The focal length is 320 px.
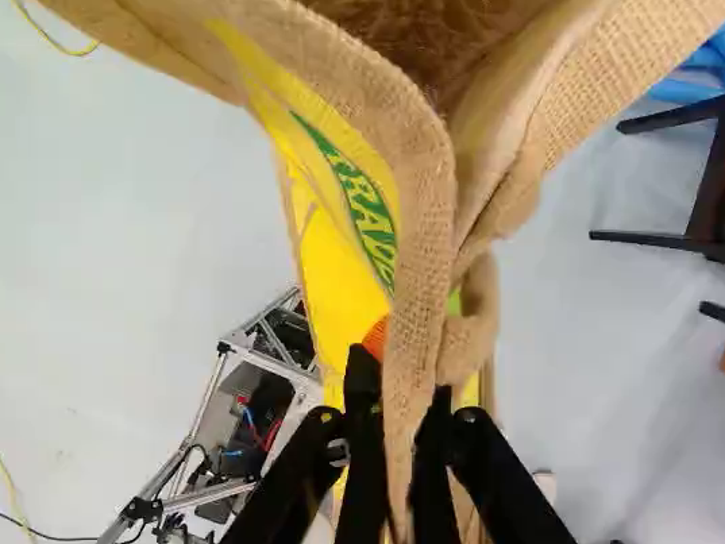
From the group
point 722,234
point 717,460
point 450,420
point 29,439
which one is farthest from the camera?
point 29,439

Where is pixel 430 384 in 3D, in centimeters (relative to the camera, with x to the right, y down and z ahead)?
(1.8, 3.0, 8.4)

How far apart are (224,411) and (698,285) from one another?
5.172 ft

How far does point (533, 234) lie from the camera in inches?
42.06

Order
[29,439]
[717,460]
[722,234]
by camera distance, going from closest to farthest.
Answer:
[722,234] < [717,460] < [29,439]

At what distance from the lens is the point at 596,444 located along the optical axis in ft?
3.90

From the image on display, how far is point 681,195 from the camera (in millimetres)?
989

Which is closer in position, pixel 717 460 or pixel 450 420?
pixel 450 420

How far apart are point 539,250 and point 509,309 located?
233 mm

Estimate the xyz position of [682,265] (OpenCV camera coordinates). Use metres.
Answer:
(1.140, -0.026, 1.028)

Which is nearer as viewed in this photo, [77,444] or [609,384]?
[609,384]

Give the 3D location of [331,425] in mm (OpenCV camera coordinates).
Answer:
(-12, 59, 123)

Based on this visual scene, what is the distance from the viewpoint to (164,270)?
1.23 m

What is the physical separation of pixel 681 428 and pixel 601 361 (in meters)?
0.48

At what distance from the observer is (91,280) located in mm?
1262

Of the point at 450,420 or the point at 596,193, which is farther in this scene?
the point at 596,193

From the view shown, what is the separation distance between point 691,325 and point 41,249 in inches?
94.57

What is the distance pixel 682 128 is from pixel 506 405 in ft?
3.72

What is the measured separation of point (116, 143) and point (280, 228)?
0.60m

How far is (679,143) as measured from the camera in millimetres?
962

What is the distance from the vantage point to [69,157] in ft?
3.87

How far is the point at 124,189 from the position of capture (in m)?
1.18

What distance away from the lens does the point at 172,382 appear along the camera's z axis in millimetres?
1316
